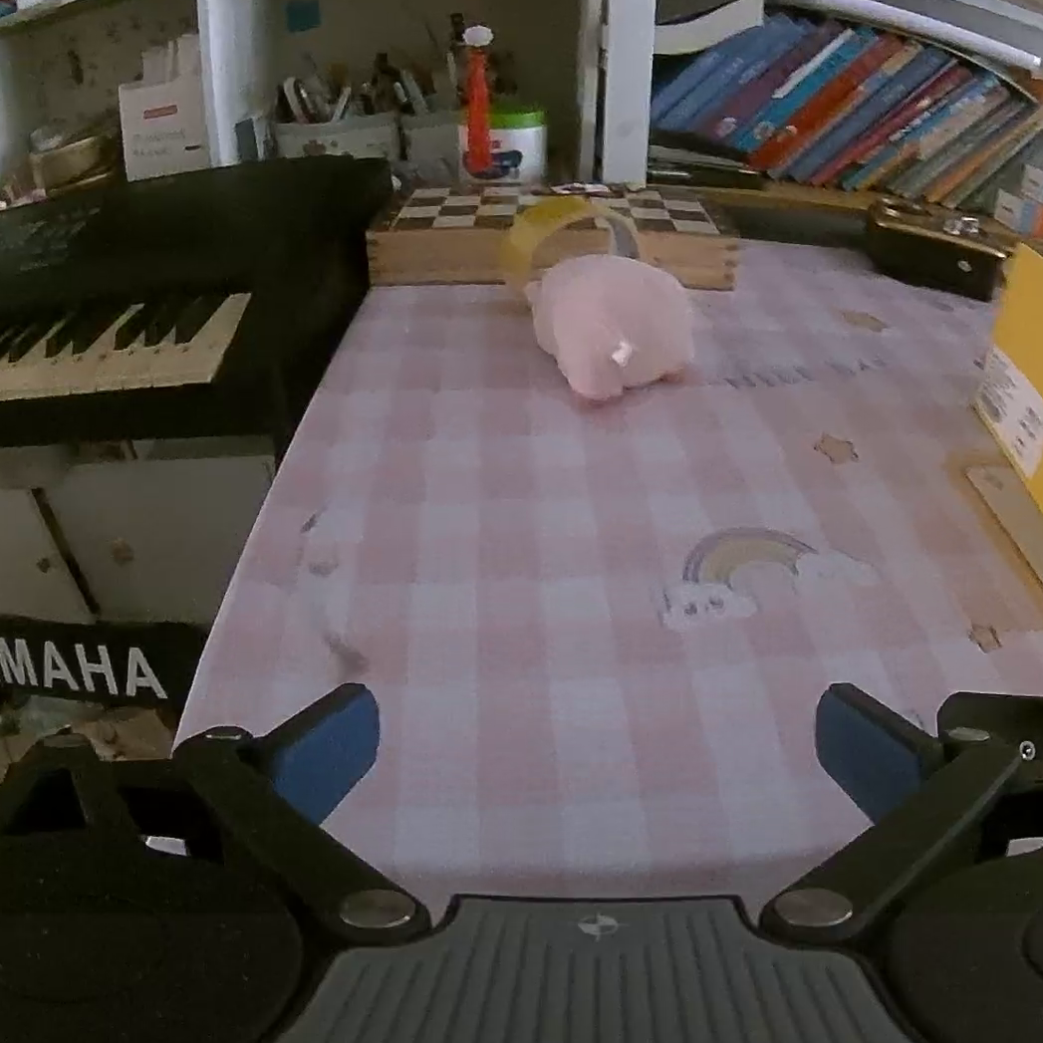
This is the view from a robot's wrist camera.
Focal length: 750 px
Swinging the camera right or left would put the keyboard near (186, 305) closer to the centre of view. Which is it?
left
Which direction, right or left, would a camera pan that heads toward the keyboard near (186, 305)?
left
